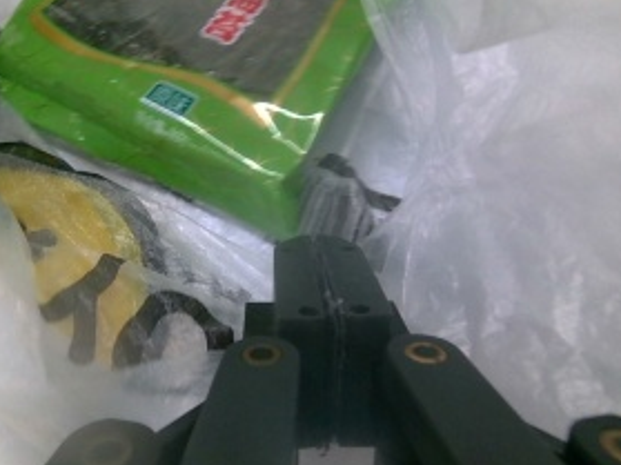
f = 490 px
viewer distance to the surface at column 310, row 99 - 4.5 in
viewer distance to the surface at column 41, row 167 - 5.0 in
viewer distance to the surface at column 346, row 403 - 3.0 in
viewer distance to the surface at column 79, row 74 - 4.9 in
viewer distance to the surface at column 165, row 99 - 4.6 in
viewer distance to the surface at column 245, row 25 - 4.9 in
